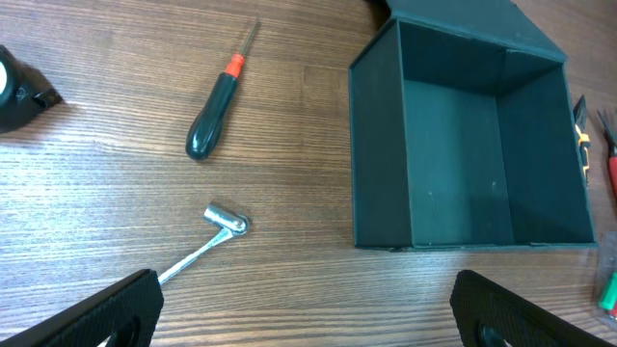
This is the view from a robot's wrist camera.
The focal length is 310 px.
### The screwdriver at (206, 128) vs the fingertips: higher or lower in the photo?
Higher.

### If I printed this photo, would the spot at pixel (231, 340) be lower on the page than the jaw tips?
Yes.

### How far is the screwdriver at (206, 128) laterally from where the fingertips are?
Left: 7.8cm.

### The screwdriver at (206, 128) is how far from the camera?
24.0cm.

